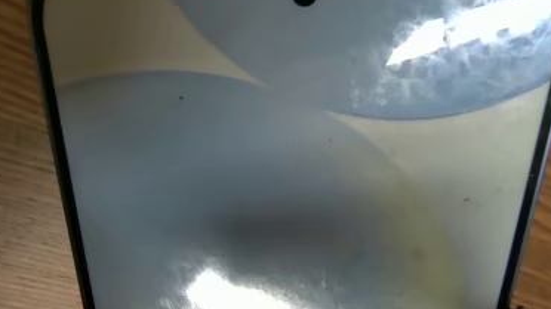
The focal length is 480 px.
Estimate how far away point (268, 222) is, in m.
0.08
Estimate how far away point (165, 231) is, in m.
0.08
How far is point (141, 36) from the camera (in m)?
0.07
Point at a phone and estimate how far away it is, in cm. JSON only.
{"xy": [305, 95], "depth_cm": 6.8}
